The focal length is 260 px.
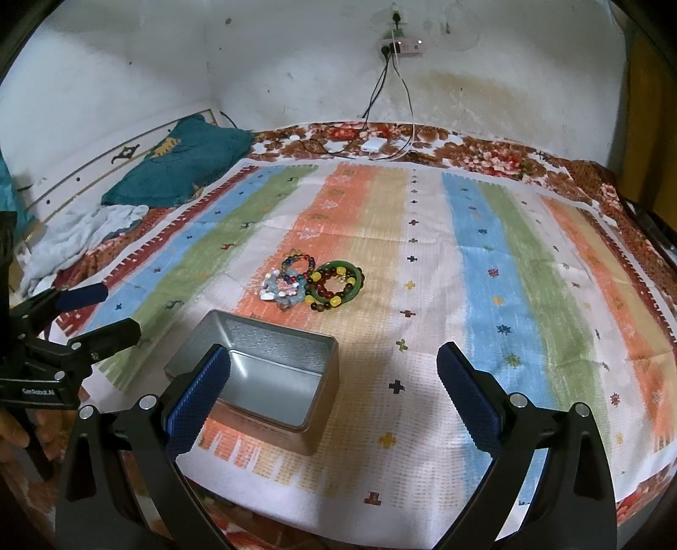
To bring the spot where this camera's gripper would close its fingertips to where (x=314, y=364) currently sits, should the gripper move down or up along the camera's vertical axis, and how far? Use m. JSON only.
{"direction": "down", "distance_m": 0.051}

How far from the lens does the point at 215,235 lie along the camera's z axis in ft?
1.631

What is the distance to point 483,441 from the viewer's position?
0.061 metres

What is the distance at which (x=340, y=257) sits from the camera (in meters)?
0.418

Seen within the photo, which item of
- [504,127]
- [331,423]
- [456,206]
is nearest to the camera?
[331,423]

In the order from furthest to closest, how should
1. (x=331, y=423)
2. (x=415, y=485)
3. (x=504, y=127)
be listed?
(x=504, y=127) > (x=331, y=423) > (x=415, y=485)

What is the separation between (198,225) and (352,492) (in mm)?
595

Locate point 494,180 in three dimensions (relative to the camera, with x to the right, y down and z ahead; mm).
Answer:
(504, -311, 681)

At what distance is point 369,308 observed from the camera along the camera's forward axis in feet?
1.091

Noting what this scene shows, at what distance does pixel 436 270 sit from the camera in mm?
380

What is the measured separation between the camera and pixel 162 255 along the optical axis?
460mm

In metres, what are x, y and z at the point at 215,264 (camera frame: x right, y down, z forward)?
(-0.214, -0.022, 0.421)

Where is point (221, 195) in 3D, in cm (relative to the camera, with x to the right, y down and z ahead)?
(-33.8, -23.8, 67.7)

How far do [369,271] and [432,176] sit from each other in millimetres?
466

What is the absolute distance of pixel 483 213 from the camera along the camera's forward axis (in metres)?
0.514

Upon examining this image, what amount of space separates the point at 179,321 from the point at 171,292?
3.13 inches

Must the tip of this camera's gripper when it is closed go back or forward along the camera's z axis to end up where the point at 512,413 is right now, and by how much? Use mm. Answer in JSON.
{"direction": "back", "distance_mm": 71}

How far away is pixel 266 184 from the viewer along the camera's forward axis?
27.25 inches

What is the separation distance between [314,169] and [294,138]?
37.8 cm

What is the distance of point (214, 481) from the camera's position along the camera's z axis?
0.165 metres

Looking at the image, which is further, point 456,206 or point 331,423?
point 456,206

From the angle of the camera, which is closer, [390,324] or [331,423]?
[331,423]

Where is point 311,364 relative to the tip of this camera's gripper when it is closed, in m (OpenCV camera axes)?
(-0.027, 0.052, 0.124)

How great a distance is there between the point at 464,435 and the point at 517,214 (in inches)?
21.64

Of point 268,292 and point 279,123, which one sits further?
point 279,123

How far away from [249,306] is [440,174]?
65.9cm

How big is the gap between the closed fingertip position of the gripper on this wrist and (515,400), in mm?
87
